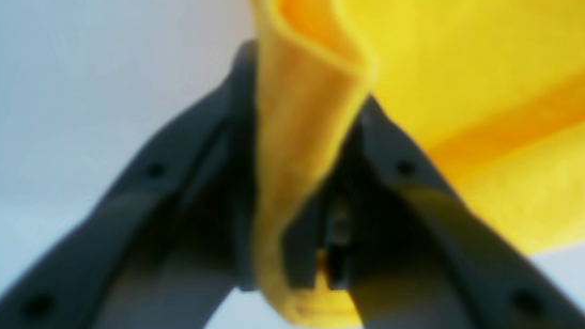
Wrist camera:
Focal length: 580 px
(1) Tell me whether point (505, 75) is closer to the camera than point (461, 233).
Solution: nope
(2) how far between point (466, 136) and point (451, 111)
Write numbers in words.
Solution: one centimetre
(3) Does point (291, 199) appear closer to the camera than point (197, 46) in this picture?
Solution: yep
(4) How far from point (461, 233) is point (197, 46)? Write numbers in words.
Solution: thirteen centimetres
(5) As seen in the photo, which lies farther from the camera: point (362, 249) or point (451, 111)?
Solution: point (451, 111)
